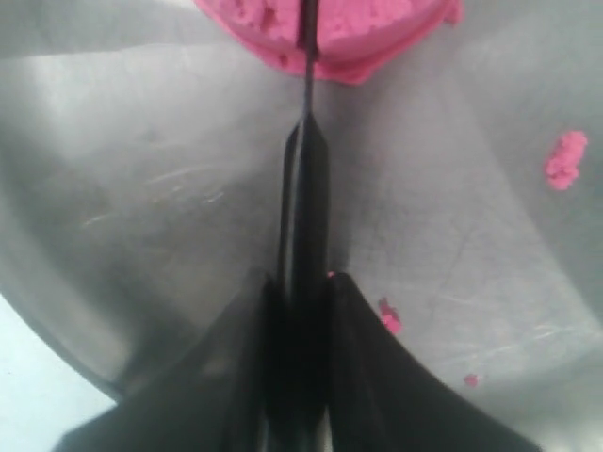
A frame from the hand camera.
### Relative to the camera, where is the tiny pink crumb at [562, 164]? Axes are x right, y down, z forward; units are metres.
(0.067, -0.010, 0.120)

